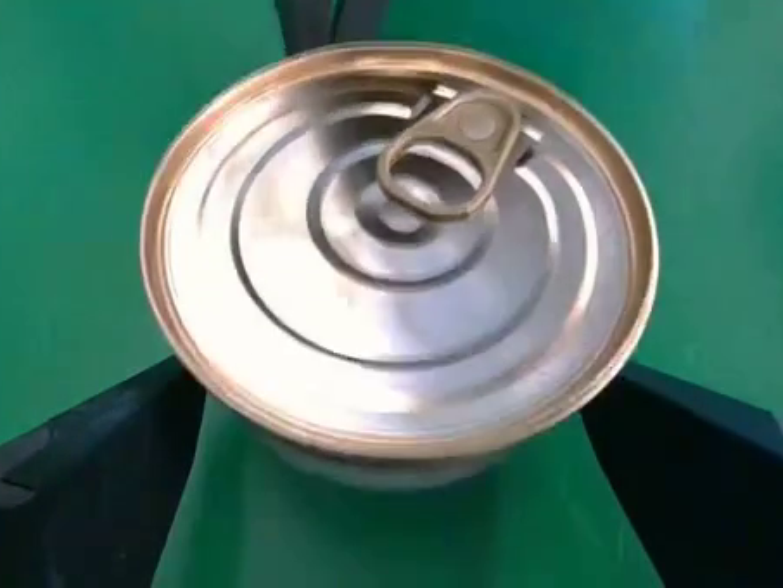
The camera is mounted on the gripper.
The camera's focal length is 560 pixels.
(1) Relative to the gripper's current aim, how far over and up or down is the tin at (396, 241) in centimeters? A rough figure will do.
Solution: left by 0, up by 3
